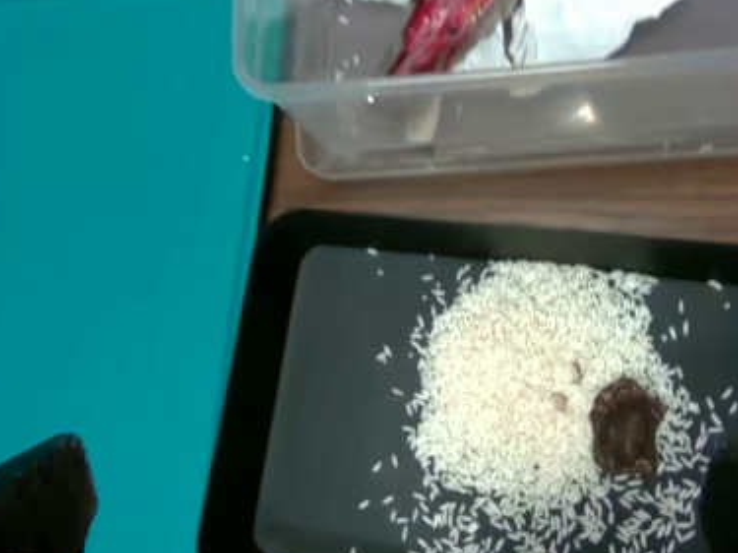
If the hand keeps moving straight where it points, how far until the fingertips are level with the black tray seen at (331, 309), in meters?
Roughly 0.230 m.
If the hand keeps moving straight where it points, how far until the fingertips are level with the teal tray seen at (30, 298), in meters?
Roughly 0.269 m.
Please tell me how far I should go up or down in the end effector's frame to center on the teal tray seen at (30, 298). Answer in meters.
Move 0.126 m down.
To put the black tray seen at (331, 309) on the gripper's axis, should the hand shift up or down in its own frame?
The gripper should go down.
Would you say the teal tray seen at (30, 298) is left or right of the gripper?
Left, judging by the image.
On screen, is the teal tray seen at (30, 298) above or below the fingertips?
In the photo, the teal tray seen at (30, 298) is above the fingertips.
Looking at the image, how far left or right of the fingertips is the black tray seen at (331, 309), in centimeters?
Estimate: 3.6 cm to the left.
